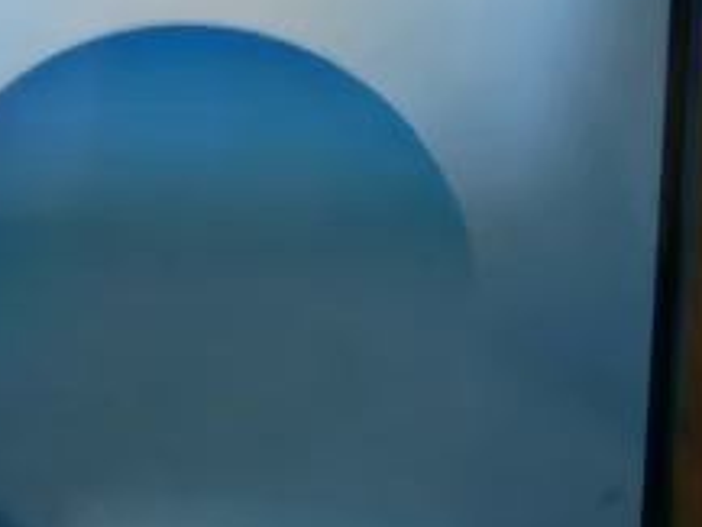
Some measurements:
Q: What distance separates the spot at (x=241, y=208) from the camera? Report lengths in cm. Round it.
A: 8 centimetres.
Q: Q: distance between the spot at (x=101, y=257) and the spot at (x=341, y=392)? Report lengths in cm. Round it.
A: 2 centimetres.
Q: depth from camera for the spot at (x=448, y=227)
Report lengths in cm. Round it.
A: 8 centimetres.
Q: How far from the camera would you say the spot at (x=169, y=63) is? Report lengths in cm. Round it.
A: 8 centimetres.
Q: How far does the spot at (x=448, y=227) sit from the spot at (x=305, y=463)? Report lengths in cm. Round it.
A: 2 centimetres.
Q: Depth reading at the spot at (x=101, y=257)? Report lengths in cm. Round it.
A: 8 centimetres.
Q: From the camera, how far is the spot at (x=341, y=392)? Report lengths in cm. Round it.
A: 8 centimetres.
